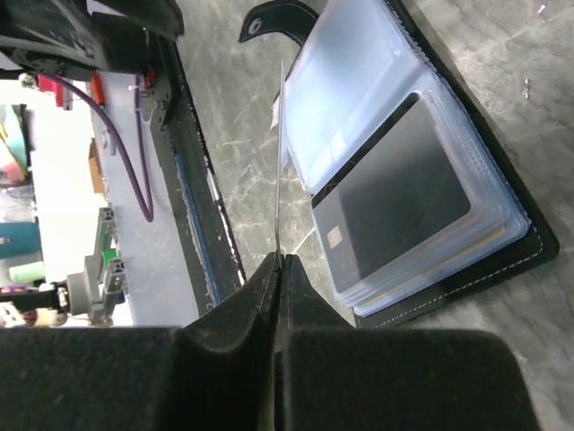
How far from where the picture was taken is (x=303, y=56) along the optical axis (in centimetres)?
21.1

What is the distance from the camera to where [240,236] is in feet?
1.064

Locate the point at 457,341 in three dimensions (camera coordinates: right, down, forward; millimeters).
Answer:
(14, 11, 32)

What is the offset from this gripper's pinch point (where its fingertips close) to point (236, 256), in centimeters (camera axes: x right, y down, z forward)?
(-4.2, 1.7, 18.6)

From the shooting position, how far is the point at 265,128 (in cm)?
27.5

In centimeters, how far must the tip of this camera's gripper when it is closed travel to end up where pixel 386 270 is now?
4.6

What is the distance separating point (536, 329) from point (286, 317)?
0.335ft

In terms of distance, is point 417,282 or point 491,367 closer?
point 491,367

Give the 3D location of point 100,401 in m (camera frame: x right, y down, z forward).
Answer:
(-0.014, 0.014, 0.030)

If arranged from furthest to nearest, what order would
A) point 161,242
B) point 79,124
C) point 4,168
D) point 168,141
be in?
point 79,124, point 4,168, point 161,242, point 168,141

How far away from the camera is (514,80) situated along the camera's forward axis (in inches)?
5.15

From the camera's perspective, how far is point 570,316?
0.123 meters

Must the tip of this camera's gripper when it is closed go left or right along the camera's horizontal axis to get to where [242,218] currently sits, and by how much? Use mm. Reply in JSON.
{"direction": "left", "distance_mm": 34}

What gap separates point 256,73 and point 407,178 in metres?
0.167

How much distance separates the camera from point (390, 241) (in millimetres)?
162

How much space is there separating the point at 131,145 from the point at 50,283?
614 millimetres

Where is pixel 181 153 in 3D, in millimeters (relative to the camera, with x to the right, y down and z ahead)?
(-115, -67, 428)

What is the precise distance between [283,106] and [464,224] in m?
0.138

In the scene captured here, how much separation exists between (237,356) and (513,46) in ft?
0.459

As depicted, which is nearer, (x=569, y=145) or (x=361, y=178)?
(x=569, y=145)

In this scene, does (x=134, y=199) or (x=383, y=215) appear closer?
(x=383, y=215)

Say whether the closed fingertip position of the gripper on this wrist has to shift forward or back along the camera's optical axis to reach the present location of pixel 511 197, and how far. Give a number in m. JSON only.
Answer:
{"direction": "back", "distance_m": 0.024}

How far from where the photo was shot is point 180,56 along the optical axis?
40.8 cm

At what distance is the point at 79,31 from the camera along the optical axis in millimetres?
175

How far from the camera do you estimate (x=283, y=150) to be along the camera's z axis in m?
0.253

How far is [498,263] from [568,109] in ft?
0.177

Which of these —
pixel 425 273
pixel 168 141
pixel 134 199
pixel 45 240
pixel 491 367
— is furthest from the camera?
pixel 45 240
